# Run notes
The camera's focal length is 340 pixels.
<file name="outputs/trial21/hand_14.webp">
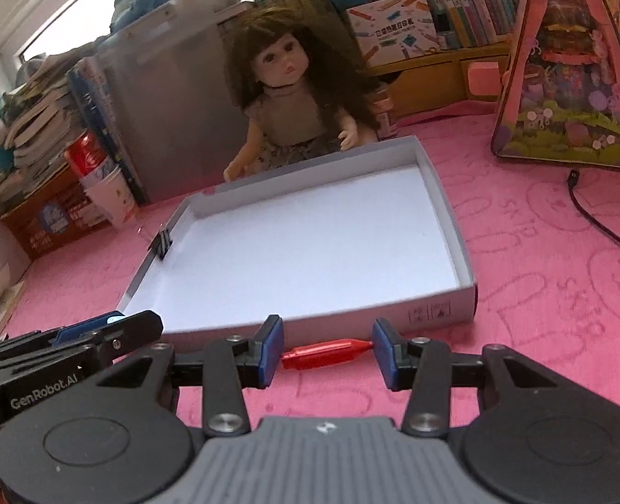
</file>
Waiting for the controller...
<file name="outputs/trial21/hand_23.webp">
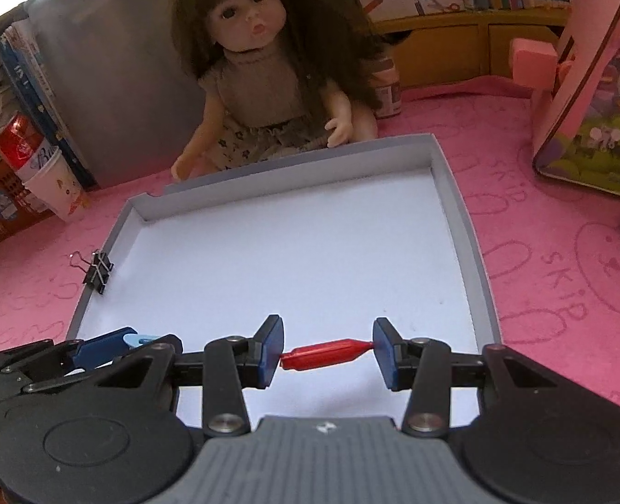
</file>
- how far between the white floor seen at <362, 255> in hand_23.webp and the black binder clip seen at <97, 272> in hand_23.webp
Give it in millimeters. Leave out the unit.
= 229
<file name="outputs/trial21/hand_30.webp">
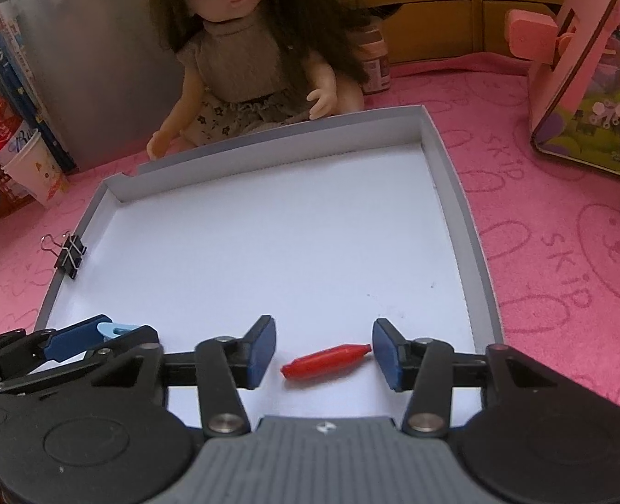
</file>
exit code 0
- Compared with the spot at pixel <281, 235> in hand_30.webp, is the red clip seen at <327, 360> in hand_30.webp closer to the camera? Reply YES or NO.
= YES.
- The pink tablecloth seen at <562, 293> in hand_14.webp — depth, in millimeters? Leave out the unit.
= 188
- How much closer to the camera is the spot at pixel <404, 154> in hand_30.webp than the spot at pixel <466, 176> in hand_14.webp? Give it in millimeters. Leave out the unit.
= 81
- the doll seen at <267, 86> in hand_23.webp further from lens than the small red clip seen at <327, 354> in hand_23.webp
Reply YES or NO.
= YES.
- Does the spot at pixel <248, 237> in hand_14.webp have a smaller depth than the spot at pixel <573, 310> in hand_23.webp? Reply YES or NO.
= NO.
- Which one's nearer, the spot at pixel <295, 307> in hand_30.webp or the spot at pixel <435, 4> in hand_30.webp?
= spot at pixel <295, 307> in hand_30.webp
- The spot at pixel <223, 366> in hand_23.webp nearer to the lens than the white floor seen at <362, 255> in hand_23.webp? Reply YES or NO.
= YES.
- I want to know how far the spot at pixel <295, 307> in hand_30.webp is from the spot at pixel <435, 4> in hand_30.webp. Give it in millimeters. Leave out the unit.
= 324
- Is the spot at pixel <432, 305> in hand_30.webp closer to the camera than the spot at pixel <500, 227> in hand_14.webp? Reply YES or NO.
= YES.
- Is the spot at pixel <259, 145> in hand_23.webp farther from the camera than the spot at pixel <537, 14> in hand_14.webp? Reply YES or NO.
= YES.
